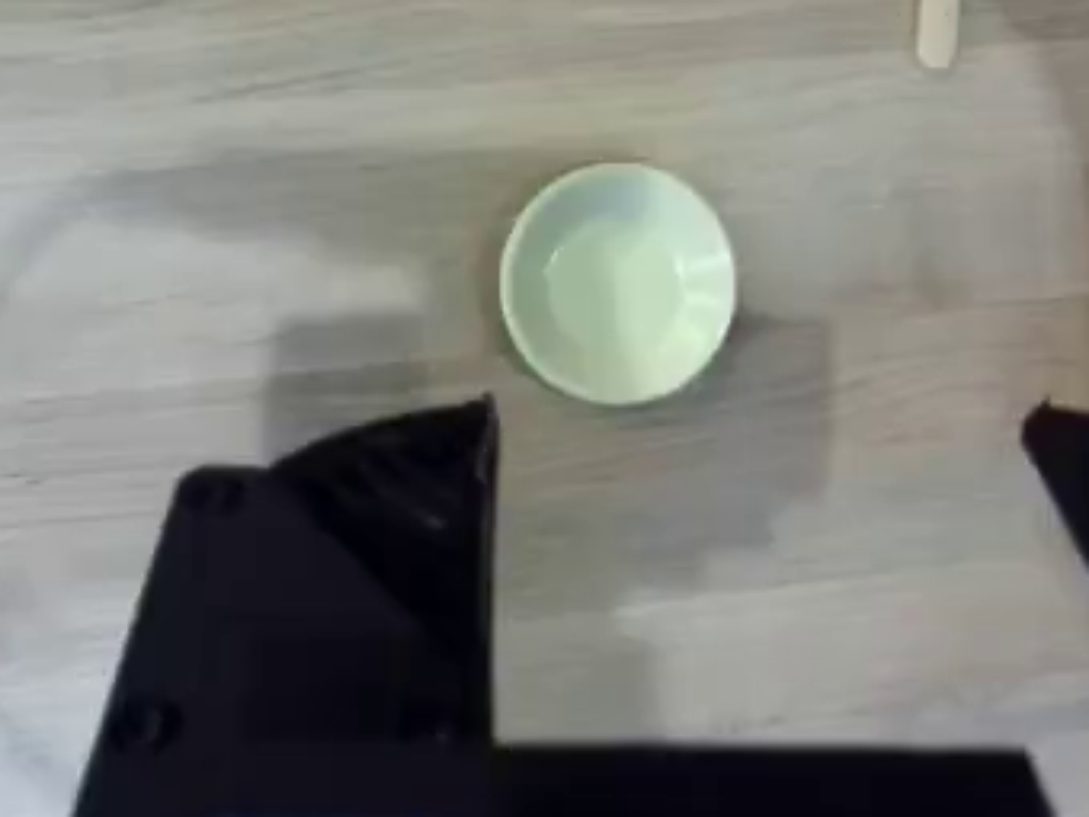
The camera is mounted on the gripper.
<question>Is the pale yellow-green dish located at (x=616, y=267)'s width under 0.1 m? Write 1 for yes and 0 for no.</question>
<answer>1</answer>
